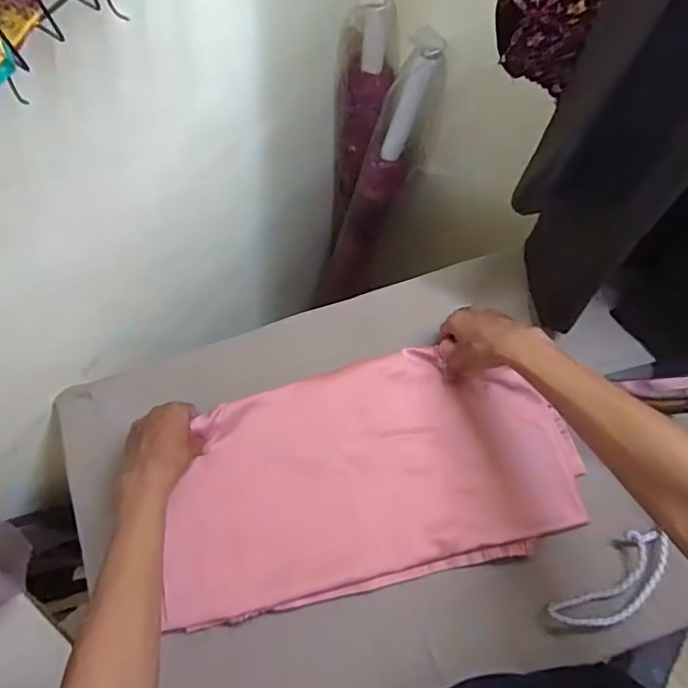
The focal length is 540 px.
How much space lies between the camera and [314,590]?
0.591 m

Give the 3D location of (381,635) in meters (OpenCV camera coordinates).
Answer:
(0.050, 0.388, 0.763)

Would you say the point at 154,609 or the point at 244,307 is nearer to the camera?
the point at 154,609

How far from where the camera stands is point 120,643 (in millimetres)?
401

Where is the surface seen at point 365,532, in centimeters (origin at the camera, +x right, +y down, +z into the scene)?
(2.3, 19.9, 60.1)

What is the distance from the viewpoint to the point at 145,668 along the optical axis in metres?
0.409

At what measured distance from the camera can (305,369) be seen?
0.821 meters

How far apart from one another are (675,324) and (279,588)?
0.541 m

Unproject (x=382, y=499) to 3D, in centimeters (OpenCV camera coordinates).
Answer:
(4.1, 16.8, 61.0)

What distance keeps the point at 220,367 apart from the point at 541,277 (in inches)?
17.62

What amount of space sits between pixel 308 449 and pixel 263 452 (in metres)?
0.052

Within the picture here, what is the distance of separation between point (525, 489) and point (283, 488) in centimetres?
27.2

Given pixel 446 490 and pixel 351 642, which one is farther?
pixel 351 642

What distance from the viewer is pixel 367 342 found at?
846mm

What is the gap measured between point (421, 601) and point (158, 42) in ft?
2.035

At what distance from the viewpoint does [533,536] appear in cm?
61.1

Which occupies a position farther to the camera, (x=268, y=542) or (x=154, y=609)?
(x=268, y=542)

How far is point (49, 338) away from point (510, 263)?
1.891ft

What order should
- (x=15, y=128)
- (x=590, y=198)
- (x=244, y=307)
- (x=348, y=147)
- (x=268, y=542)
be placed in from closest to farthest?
(x=15, y=128) → (x=590, y=198) → (x=268, y=542) → (x=348, y=147) → (x=244, y=307)

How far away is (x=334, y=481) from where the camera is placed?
0.611 m

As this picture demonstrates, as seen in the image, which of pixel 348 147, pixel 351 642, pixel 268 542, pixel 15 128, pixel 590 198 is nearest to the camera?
pixel 15 128

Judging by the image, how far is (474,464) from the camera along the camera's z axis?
24.81 inches

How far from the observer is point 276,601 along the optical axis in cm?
58.5
